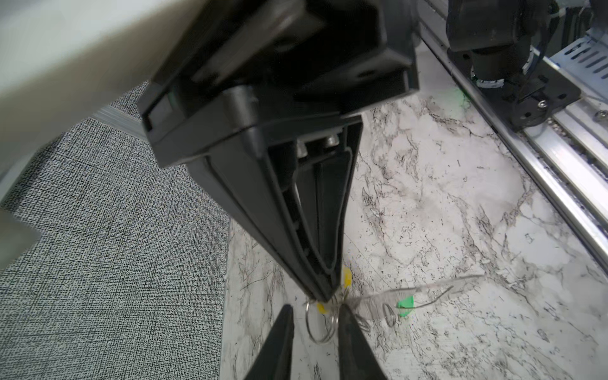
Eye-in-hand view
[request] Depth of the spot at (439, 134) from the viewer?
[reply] The depth of the spot at (439, 134) is 36.1 centimeters.
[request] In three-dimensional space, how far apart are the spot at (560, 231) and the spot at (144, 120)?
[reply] Going straight from the spot at (560, 231) to the spot at (144, 120) covers 38.5 centimeters.
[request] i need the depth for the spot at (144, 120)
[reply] Looking through the camera, the spot at (144, 120) is about 8.9 centimeters away.
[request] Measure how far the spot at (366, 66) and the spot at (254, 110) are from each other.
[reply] The vector from the spot at (366, 66) to the spot at (254, 110) has a length of 3.3 centimeters.
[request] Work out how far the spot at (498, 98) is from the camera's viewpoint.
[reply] In this image, the depth of the spot at (498, 98) is roughly 31.2 centimeters.
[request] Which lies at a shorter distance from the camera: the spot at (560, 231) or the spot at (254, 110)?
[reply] Between the spot at (560, 231) and the spot at (254, 110), the lens is nearest to the spot at (254, 110).
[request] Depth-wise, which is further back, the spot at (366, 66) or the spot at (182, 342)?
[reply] Measured from the camera, the farther of the spot at (366, 66) and the spot at (182, 342) is the spot at (182, 342).
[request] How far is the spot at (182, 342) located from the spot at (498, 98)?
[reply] The 3D distance between the spot at (182, 342) and the spot at (498, 98) comes to 80.5 centimeters.
